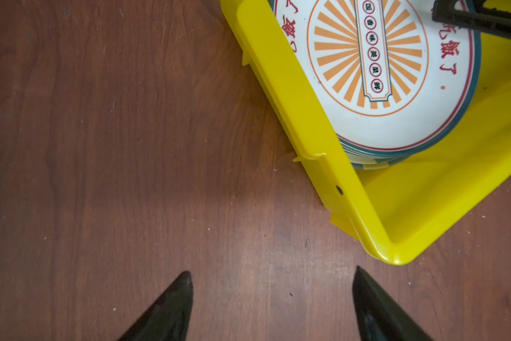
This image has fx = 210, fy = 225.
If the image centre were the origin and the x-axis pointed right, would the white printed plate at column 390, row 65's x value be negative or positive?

positive

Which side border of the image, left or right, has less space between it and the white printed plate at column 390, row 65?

right

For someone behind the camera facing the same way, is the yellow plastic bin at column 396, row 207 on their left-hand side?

no

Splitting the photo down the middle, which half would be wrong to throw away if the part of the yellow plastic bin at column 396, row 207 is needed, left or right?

right

